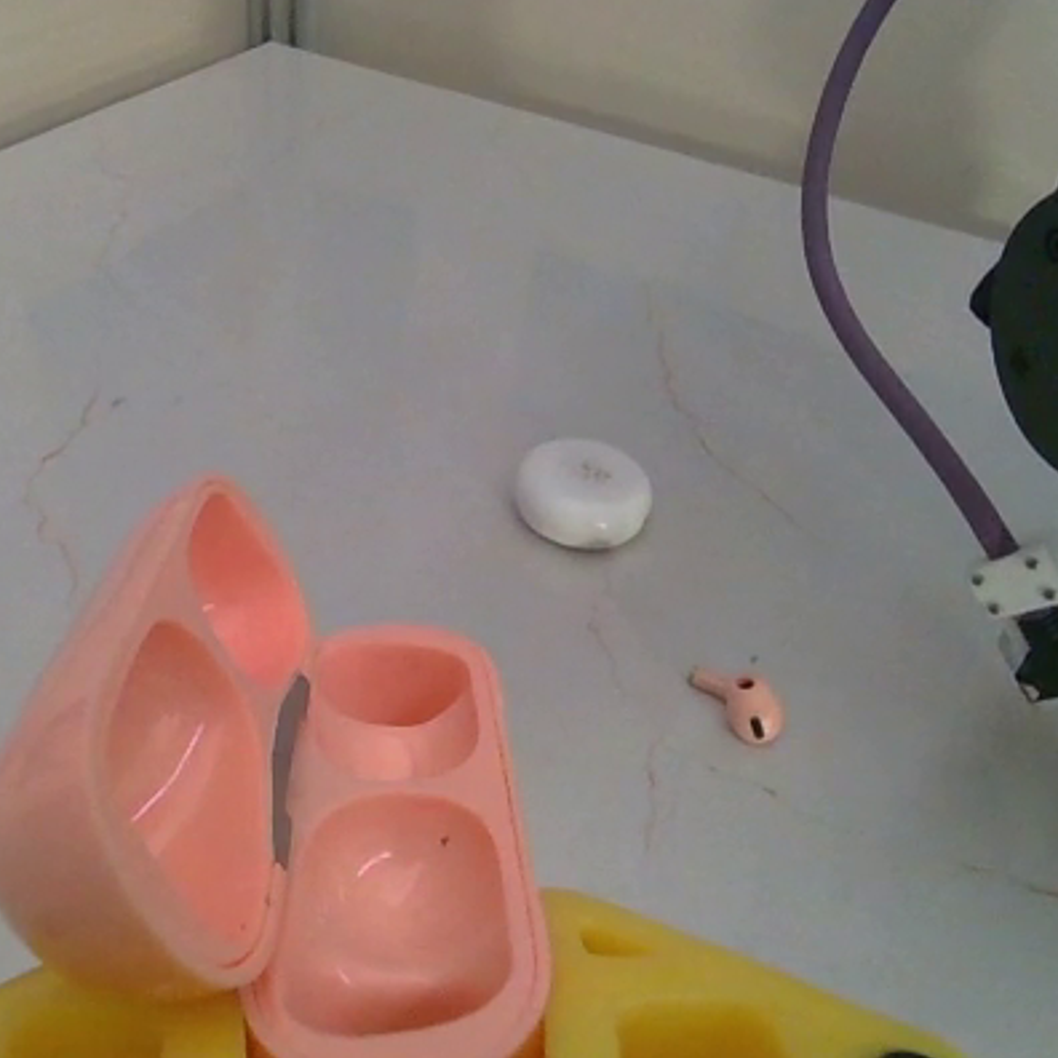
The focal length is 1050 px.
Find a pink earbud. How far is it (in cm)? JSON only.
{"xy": [749, 701], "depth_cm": 31.1}
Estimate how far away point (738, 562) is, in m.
0.38
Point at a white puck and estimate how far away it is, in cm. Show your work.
Location: (583, 495)
Opposite edges: (516, 494), (650, 494)
Apparent size = 650 - 516 = 134 px
Physical size ~ 4.8 cm
Depth = focal length * physical size / apparent size = 1050 * 4.8 / 134 = 37.6 cm
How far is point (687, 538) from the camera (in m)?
0.39
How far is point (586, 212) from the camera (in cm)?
58.3
